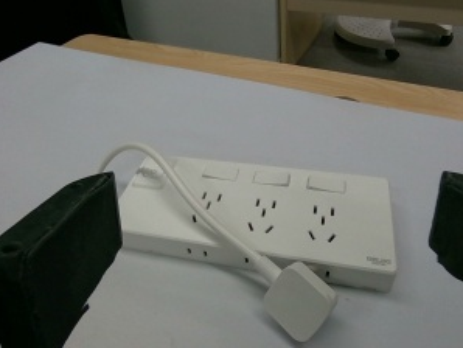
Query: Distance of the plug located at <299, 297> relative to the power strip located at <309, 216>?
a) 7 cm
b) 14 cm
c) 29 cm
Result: a
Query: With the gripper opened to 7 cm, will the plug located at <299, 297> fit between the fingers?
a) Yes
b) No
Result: a
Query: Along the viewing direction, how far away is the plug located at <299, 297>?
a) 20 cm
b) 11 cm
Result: a
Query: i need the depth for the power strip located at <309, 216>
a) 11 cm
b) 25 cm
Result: b
